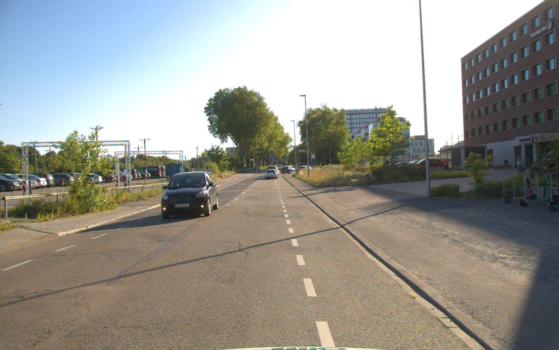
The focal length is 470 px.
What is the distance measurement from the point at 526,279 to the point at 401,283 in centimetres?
158

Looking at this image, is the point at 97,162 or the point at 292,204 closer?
the point at 292,204

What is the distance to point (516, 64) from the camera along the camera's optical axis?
224 feet

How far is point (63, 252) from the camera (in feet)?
30.1

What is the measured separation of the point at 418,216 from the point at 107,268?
878 cm

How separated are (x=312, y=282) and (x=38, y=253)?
6048mm

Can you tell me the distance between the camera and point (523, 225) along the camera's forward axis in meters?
10.4

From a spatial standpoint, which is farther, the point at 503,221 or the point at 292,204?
the point at 292,204

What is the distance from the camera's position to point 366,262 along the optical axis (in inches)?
314

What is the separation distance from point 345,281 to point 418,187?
19532 millimetres

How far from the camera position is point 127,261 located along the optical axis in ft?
25.7

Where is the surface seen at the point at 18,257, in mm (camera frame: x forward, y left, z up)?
(8592, 4857, -1488)

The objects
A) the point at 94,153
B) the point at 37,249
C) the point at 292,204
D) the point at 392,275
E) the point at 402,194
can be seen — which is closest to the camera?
the point at 392,275

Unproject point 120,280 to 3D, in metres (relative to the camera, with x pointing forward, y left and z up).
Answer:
(6.41, 2.24, -1.40)

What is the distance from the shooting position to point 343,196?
22.9 m

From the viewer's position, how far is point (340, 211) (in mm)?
16164

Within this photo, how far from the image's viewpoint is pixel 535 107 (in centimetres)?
6323

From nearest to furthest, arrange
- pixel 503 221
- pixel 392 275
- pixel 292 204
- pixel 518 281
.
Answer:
1. pixel 518 281
2. pixel 392 275
3. pixel 503 221
4. pixel 292 204

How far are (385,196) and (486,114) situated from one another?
66370mm

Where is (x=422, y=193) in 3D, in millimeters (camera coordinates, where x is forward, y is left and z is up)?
(20963, -6155, -917)

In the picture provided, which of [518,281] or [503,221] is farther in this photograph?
[503,221]

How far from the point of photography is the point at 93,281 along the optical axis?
6.41m

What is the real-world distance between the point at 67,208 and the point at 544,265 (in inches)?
701
